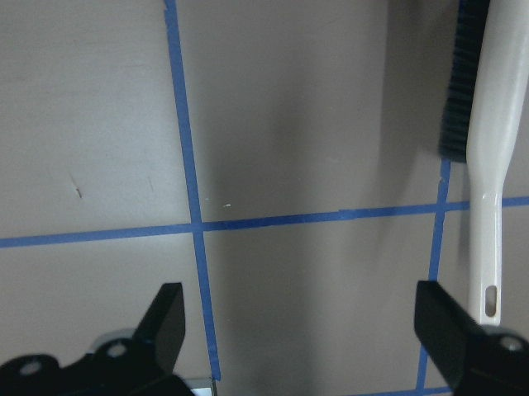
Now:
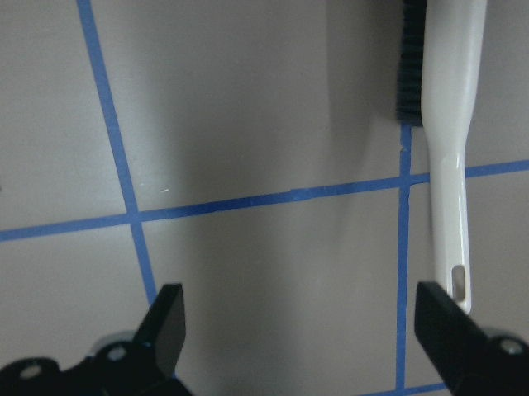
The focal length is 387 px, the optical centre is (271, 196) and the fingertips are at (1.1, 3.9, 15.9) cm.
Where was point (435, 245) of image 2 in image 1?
[471, 267]
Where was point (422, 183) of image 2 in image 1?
[456, 210]
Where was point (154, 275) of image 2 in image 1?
[210, 279]
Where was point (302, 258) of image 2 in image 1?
[343, 270]
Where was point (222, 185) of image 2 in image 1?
[278, 202]
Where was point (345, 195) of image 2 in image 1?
[387, 217]
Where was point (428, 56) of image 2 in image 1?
[477, 104]
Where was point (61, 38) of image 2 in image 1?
[150, 69]
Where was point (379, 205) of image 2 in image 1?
[416, 227]
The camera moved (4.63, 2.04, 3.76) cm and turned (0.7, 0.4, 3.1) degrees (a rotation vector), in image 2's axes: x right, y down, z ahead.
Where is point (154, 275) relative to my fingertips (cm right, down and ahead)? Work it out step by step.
Same point in image 1: (210, 279)
Lens distortion: small
Without the rotation = (210, 279) rotated by (-0.7, -0.4, -3.1) degrees = (212, 287)
Shift in x = 212 − 154 = 58 px
Pixels from centre = 212 − 271 = -59 px
Depth = (focal length × move right − pixels from centre × move ahead) / shift = (387 × 4.63 − (-59) × 3.76) / 58 = (1791.81 − (-221.84)) / 58 = 2013.65 / 58 = 34.7 cm
Right of the camera = (x − centre x) × depth / focal length = (154 − 271) × 34.7 / 387 = -10.5 cm
Down from the camera = (y − centre y) × depth / focal length = (275 − 196) × 34.7 / 387 = 7.1 cm
Offset = (right, down, depth) − fingertips = (-10.5, 7.1, 34.7) − (1.1, 3.9, 15.9) = (-11.6, 3.2, 18.8) cm
Would closing now pinch that exact spot? no
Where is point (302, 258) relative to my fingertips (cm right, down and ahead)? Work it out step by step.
Same point in image 1: (343, 270)
Lens distortion: small
Without the rotation = (343, 270) rotated by (-0.7, -0.4, -3.1) degrees = (344, 271)
Shift in x = 344 − 302 = 42 px
Pixels from centre = 344 − 271 = 73 px
Depth = (focal length × move right − pixels from centre × move ahead) / shift = (387 × 4.63 − 73 × 3.76) / 42 = (1791.81 − 274.48) / 42 = 1517.33 / 42 = 36.1 cm
Right of the camera = (x − centre x) × depth / focal length = (302 − 271) × 36.1 / 387 = 2.9 cm
Down from the camera = (y − centre y) × depth / focal length = (258 − 196) × 36.1 / 387 = 5.8 cm
Offset = (right, down, depth) − fingertips = (2.9, 5.8, 36.1) − (1.1, 3.9, 15.9) = (1.8, 1.9, 20.2) cm
Would closing now pinch that exact spot? no
